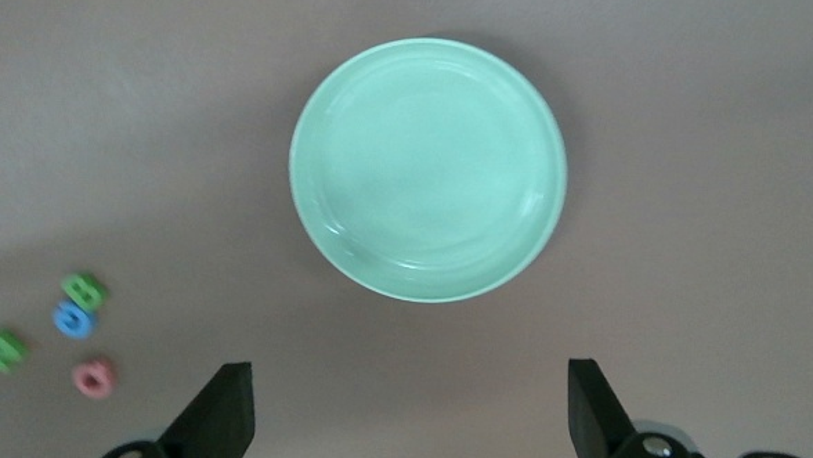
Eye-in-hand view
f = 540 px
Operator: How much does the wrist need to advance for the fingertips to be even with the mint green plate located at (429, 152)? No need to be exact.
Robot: Still 25 cm.
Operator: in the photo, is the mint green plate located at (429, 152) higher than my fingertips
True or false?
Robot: True.
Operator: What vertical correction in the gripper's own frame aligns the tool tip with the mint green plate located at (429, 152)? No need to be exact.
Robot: Go 5 cm up.
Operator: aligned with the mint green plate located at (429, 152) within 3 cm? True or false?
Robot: False
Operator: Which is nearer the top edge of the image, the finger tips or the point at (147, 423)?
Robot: The finger tips are nearer the top of the image than the point at (147, 423).
